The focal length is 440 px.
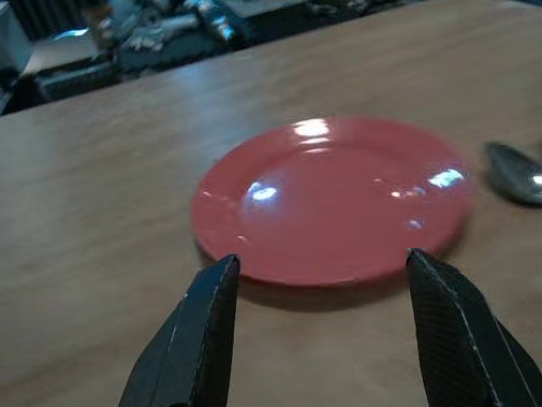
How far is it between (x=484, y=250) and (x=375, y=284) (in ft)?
0.222

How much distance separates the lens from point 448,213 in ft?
0.864

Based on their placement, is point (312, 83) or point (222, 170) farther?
point (312, 83)

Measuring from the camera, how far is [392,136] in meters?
0.342

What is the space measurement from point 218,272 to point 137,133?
1.400 feet

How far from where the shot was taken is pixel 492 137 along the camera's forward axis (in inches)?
13.27

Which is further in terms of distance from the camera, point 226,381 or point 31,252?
point 31,252

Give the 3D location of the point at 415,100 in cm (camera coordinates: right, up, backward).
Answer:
(14.1, 10.0, -42.6)

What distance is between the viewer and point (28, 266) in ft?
1.044

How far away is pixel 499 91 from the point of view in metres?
0.403

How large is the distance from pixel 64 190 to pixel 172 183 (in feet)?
0.357

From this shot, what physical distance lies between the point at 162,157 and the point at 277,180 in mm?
145

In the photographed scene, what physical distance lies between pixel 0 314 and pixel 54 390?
8.7 cm

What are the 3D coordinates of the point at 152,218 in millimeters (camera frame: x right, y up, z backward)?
(-89, -12, -339)

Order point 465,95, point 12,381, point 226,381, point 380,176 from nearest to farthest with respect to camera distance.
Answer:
point 226,381 < point 12,381 < point 380,176 < point 465,95

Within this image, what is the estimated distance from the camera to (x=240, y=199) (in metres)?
0.326

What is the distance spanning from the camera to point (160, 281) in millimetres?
277

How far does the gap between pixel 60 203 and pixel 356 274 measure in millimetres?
279

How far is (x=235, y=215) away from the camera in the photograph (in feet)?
1.003

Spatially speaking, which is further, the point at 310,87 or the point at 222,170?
the point at 310,87

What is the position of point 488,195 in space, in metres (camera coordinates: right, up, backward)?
(0.145, 0.005, -0.287)

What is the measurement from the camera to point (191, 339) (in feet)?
0.245

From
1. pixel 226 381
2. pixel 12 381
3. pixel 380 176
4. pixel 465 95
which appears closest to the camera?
pixel 226 381
